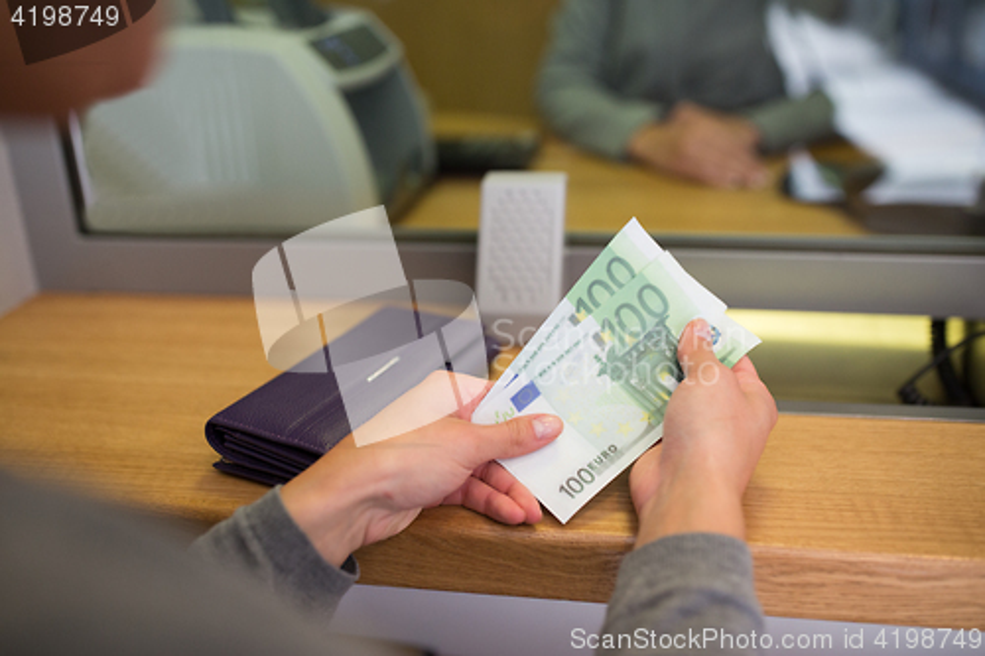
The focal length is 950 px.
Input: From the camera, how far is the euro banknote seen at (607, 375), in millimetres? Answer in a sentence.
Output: Measured from the camera, the euro banknote seen at (607, 375) is 525 mm away.
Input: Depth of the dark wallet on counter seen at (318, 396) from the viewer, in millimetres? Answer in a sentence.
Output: Relative to the camera, the dark wallet on counter seen at (318, 396) sits at a depth of 540 mm.
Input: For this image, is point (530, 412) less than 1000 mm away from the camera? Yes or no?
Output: yes
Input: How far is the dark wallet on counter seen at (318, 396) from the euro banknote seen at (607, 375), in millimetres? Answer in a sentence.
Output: A string stretched from the dark wallet on counter seen at (318, 396) to the euro banknote seen at (607, 375) would measure 165 mm.
